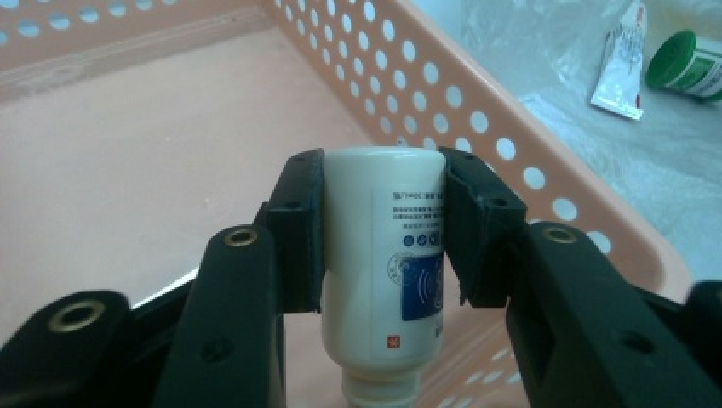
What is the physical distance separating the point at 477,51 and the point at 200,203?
0.717 ft

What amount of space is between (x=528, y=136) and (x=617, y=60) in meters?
0.208

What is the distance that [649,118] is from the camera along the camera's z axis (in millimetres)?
258

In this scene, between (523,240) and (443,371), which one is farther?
(443,371)

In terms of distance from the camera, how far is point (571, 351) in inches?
2.22

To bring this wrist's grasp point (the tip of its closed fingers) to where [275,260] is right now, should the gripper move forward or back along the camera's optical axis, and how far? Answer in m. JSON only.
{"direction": "back", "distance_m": 0.034}

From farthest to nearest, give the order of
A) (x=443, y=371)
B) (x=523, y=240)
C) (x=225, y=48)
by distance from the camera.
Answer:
(x=225, y=48), (x=443, y=371), (x=523, y=240)

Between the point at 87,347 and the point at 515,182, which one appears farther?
the point at 515,182

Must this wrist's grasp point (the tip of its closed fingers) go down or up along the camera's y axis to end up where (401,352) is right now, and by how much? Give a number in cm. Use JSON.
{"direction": "down", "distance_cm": 4.2}

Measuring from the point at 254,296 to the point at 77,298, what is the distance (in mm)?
30

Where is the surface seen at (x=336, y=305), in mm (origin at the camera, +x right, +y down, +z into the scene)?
(-7, 26, 97)

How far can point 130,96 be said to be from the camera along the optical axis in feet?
0.697

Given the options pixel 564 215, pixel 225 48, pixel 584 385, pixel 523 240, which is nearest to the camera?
pixel 584 385

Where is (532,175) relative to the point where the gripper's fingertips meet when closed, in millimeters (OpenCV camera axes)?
(57, -6, 26)

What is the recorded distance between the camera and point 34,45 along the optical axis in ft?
0.667

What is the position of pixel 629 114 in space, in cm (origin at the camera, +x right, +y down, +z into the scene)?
(18.4, -6.2, 25.2)

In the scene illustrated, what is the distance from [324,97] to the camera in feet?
0.751

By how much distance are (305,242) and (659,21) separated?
0.394m

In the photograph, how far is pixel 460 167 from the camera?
0.098 meters

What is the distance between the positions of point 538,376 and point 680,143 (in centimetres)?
26.8

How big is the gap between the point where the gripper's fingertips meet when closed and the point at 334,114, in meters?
0.128

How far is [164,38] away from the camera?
0.234 meters

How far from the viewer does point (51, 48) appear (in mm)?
209

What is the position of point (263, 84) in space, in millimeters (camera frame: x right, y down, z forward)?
(-61, -75, 229)

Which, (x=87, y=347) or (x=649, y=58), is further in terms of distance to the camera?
(x=649, y=58)

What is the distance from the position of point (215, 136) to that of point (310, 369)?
133 millimetres

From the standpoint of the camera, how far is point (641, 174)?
23.2cm
